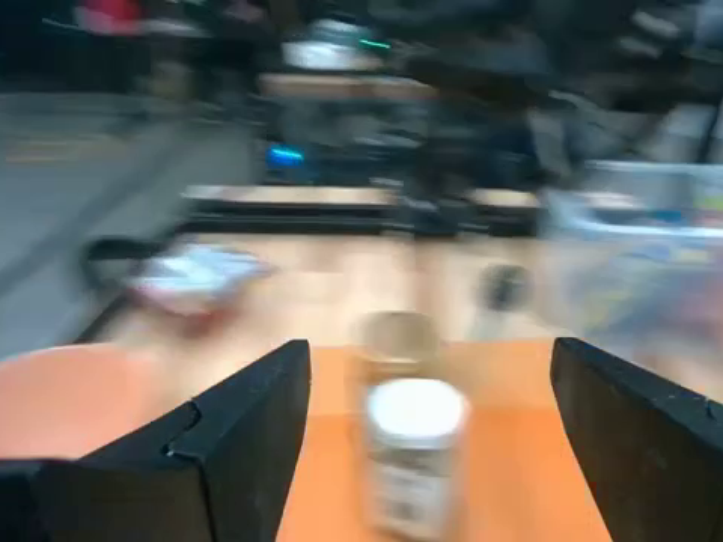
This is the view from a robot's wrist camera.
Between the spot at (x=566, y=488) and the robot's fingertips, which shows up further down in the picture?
The spot at (x=566, y=488)
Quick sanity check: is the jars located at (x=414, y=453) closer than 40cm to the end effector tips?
Yes
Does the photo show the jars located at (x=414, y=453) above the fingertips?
No
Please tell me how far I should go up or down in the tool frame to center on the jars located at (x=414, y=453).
13.2cm down
